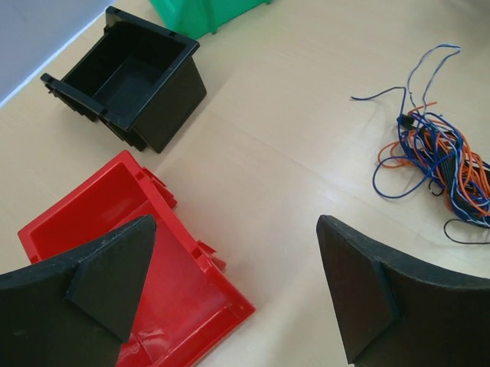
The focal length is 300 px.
### Current distance from fingertips to the green plastic bin at (x=193, y=18) (cm)? Round it. Answer in JSON.
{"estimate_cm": 34}

### If I wanted my jaws lined up with the black plastic bin at (x=136, y=83), how far would I slide sideways (cm)? Round it. Answer in JSON. Positive means right.
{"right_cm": -14}

### Depth estimate for the black plastic bin at (x=136, y=83), please. (in cm) Round it. Answer in JSON.
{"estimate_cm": 40}

